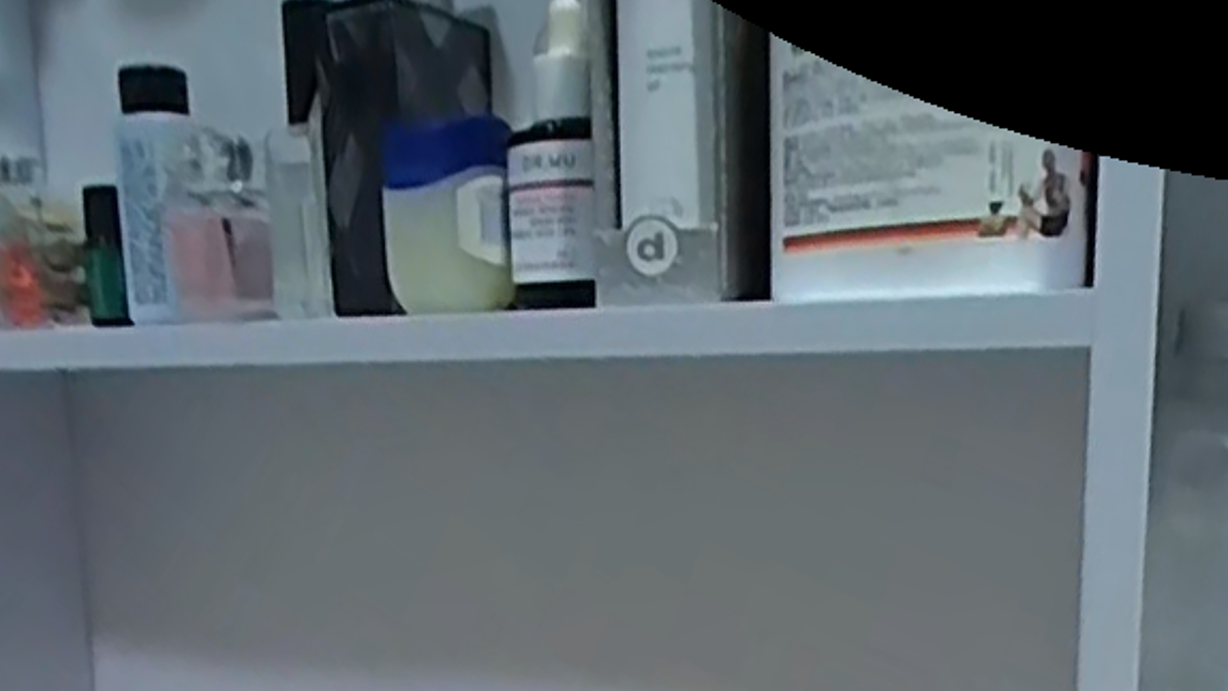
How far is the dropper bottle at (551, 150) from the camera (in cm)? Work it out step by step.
Endpoints: (556, 0), (568, 309)
True size ≈ 9.6 cm
Size in the image = √((568 − 556)² + (309 − 0)²) = 309 px
Focal length ≈ 1220 px
Distance = focal length × true size / size in the image = 1220 × 9.6 / 309 = 37.9 cm
